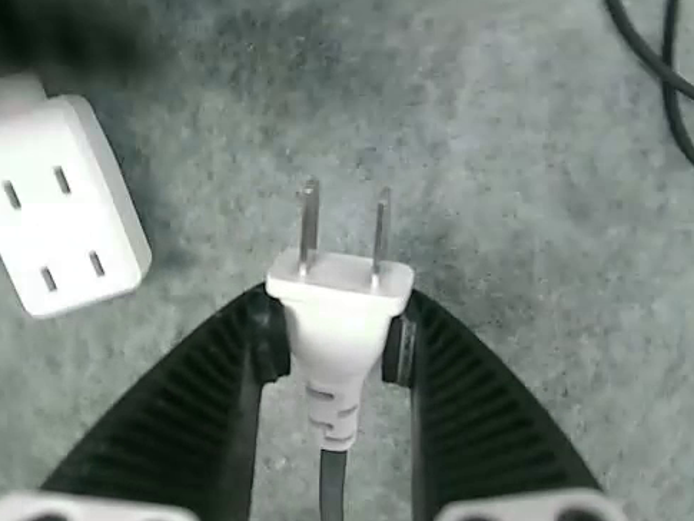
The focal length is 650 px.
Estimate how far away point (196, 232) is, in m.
0.195
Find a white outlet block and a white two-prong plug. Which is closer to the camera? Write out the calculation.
White outlet block: at (47, 205), depth ≈ 16.7 cm
White two-prong plug: at (336, 289), depth ≈ 11.7 cm
Comparison: 11.7 < 16.7
Closer: white two-prong plug
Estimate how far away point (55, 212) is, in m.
0.168
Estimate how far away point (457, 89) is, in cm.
20.0
